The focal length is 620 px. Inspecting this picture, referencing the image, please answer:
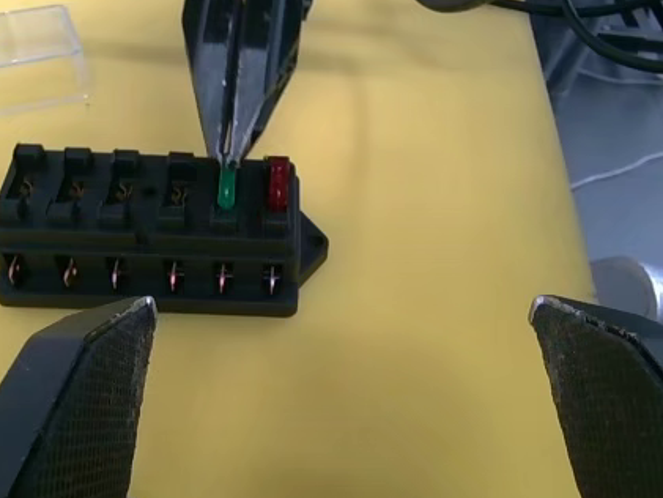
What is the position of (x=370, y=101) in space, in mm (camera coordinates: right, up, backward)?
(16, 62, -263)

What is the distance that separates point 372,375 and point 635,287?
0.928 feet

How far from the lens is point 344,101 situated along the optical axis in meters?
0.261

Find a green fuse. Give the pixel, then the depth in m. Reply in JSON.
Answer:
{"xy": [227, 185], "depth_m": 0.172}

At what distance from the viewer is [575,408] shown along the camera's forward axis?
9.1cm

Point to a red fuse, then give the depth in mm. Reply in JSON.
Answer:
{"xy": [277, 182], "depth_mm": 177}

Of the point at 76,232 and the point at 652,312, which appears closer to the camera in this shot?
the point at 76,232

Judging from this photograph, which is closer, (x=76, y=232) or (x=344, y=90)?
(x=76, y=232)

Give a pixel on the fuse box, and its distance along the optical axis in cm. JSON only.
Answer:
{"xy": [156, 234], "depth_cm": 17.0}

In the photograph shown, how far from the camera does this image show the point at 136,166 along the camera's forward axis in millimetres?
183

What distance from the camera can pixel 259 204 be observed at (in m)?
0.179

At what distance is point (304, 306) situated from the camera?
0.645ft

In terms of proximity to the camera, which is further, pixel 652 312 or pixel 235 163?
pixel 652 312

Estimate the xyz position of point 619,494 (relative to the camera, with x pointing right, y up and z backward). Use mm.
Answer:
(37, -31, -80)

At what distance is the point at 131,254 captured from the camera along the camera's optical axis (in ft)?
0.570

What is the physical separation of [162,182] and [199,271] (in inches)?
1.14

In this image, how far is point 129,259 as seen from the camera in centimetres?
17.5

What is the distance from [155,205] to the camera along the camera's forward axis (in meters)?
0.176

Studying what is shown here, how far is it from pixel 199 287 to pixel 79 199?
44mm
